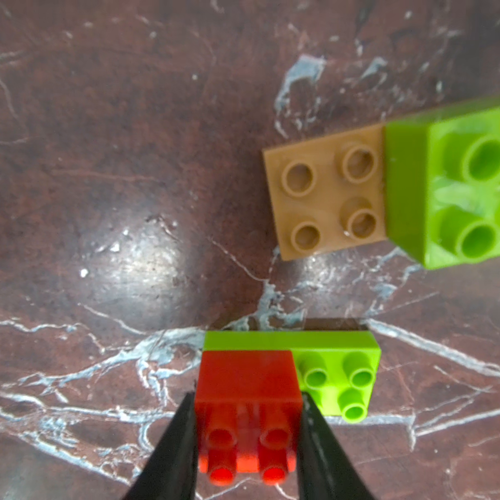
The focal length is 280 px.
To grasp the red lego brick at (248, 400), what opening width is needed? Give it in m. Answer in JSON.
=> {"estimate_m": 0.030}
What depth would a depth sensor at the camera report for the lime green square brick at (337, 358)? Give it in m. Answer in JSON.
=> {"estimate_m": 0.099}
